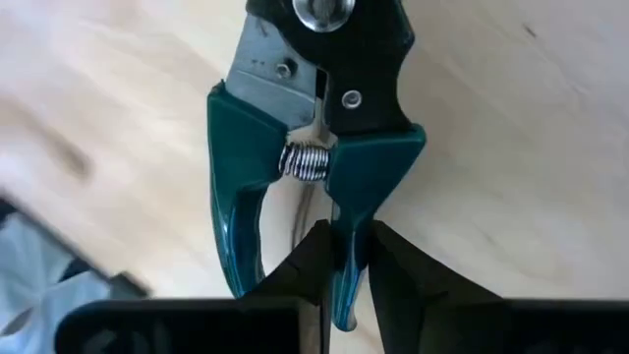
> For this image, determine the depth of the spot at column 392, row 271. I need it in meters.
About 0.075 meters from the camera.
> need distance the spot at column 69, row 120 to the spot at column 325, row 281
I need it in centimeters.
Roughly 18.5 centimeters.
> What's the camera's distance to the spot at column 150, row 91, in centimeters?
About 14.2 centimeters from the camera.
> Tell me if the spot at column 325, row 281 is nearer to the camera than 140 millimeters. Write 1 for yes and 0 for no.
1
